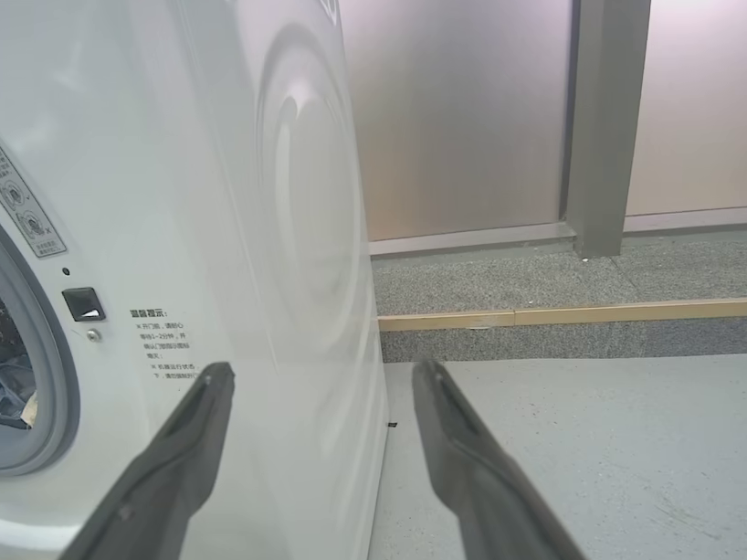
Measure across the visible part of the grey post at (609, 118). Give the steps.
Actual span ≈ 13.4 cm
Edge pixels: (568, 116), (636, 120)
Apparent span = sqrt((636 - 568)^2 + (120 - 116)^2) = 68 px
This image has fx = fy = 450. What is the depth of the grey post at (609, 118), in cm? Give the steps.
Depth = focal length * actual span / apparent span = 450 * 13.4 / 68 = 88.7 cm
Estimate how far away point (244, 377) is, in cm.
26.5
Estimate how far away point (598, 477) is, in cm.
65.1
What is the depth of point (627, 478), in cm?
64.0
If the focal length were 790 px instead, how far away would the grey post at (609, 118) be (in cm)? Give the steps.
Depth = focal length * actual span / apparent span = 790 * 13.4 / 68 = 155.7 cm
